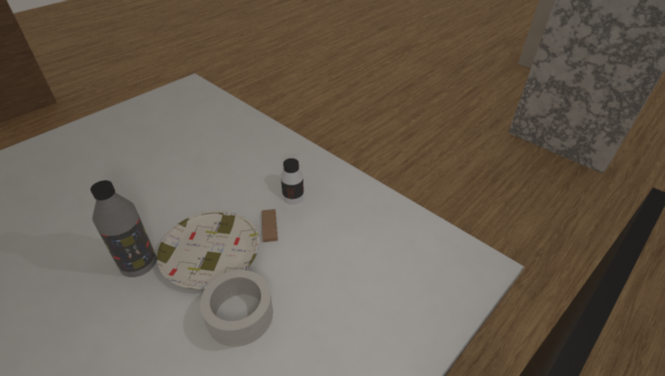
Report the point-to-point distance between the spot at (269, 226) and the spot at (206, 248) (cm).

11.8

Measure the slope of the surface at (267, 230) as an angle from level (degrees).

0

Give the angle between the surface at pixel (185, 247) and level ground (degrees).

0

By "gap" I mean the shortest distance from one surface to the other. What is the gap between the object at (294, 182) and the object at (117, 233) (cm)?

25.7

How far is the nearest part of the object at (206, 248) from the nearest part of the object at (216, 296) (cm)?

0.6

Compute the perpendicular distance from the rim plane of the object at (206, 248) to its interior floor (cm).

1.1

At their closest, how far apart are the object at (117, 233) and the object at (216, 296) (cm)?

13.6

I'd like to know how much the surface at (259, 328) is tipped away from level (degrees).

90

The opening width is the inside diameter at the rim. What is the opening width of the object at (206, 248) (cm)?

16.8

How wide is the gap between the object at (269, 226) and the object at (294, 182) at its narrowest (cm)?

3.2

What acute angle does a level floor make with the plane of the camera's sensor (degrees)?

47

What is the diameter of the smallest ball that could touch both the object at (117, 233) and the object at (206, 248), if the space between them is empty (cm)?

0.5

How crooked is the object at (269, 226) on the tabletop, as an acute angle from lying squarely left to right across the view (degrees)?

81

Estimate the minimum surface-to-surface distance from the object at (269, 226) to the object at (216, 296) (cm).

9.8

